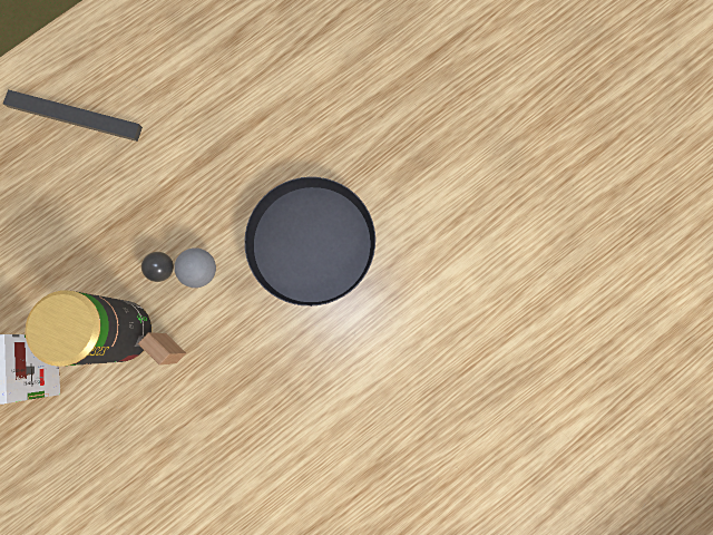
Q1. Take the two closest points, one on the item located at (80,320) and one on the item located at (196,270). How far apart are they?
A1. 5.2 centimetres

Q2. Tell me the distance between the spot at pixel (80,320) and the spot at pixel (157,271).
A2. 11.1 centimetres

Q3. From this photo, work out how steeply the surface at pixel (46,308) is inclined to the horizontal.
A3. 1°

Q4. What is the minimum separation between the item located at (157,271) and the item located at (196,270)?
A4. 0.5 centimetres

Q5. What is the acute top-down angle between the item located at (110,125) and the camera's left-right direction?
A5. 16°

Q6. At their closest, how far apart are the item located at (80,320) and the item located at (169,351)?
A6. 0.7 centimetres

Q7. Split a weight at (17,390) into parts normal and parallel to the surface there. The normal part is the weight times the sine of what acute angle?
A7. 0°

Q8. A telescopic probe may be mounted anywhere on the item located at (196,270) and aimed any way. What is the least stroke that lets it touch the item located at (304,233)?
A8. 3.5 centimetres

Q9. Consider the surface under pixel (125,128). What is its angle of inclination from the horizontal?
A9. 1°

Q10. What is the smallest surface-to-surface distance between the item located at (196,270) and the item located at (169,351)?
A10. 5.6 centimetres

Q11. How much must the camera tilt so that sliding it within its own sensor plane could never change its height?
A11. 8°

